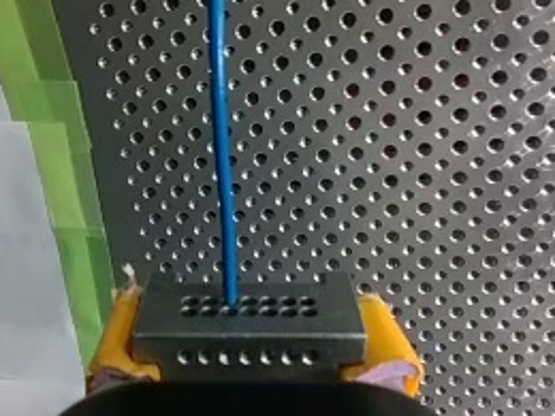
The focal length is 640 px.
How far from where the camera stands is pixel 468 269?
0.429 metres

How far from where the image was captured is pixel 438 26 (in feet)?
1.196

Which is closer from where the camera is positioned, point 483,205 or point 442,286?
point 483,205

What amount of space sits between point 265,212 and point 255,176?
2.9 cm

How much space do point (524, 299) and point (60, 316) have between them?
1.121ft

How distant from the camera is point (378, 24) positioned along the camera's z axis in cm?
36.4

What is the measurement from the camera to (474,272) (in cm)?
43.5

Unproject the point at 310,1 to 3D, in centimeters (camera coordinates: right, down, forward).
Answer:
(1.8, -11.5, 36.3)

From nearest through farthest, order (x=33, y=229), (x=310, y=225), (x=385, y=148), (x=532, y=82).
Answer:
(x=532, y=82)
(x=385, y=148)
(x=310, y=225)
(x=33, y=229)

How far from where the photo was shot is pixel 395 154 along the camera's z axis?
1.311ft

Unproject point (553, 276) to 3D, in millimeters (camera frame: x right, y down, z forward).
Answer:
(176, 44, 423)

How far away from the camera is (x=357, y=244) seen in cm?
43.1

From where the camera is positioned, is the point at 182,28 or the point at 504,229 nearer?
the point at 182,28

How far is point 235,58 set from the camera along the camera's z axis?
0.383m

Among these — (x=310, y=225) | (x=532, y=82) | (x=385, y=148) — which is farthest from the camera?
(x=310, y=225)

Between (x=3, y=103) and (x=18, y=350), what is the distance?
22.4 centimetres

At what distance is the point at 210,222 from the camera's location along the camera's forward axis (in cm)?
43.9

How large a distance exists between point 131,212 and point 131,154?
0.145 ft

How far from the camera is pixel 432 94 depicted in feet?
1.243

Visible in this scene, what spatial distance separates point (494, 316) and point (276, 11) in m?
0.248

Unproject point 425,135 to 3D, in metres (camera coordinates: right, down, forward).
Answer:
(0.088, -0.043, 0.391)

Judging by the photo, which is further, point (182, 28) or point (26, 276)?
point (26, 276)

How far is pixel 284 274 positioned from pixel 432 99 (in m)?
0.155
